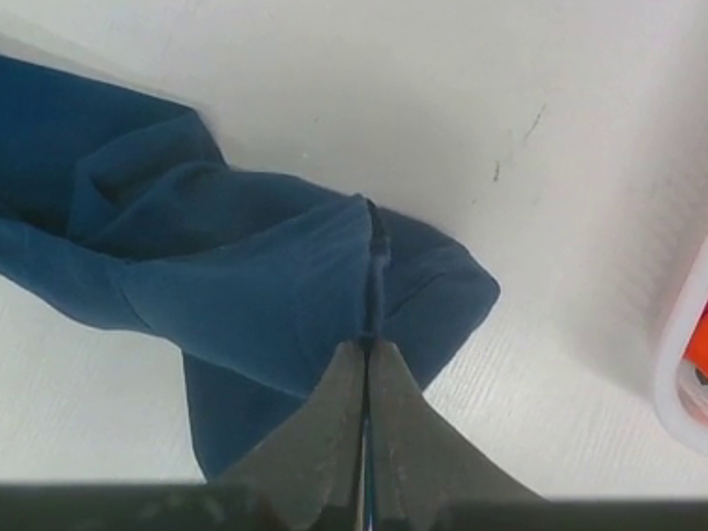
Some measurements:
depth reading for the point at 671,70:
46.4 centimeters
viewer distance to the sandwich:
can't see any sandwich
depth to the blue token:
not in this picture
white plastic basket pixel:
703,294
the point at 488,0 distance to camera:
46.3 centimeters
